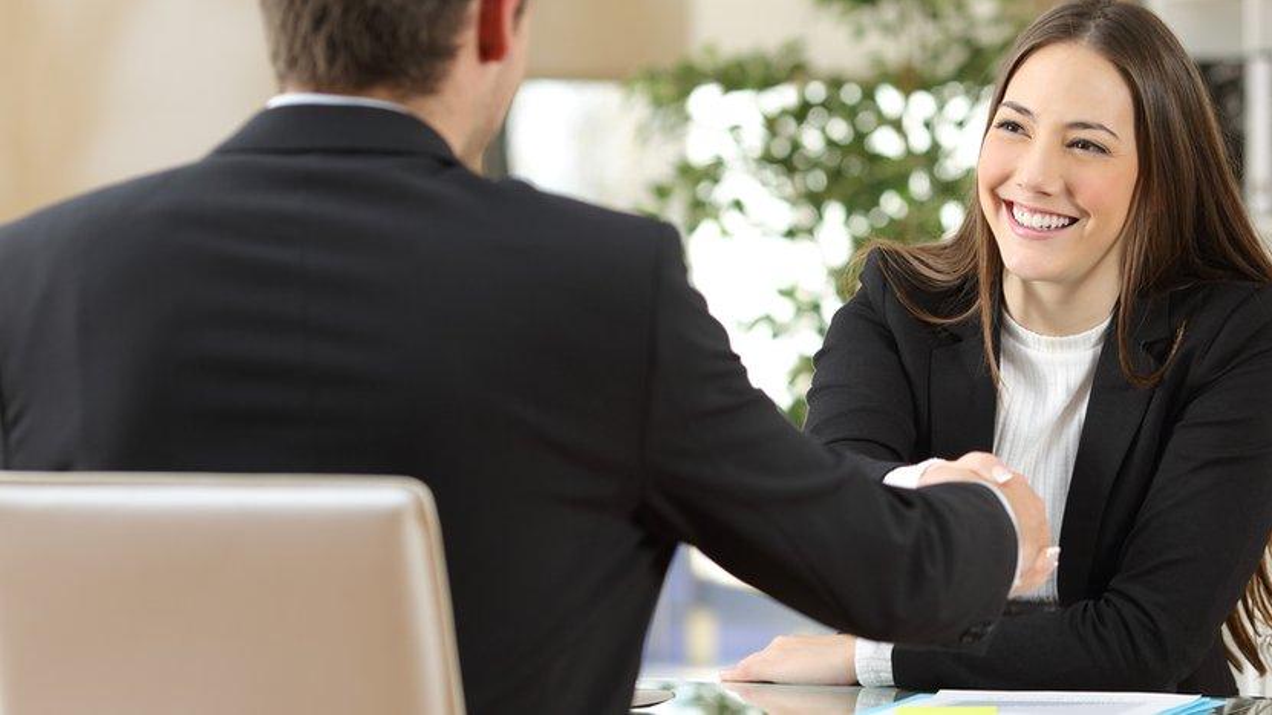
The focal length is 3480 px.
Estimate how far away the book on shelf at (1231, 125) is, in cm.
763.6
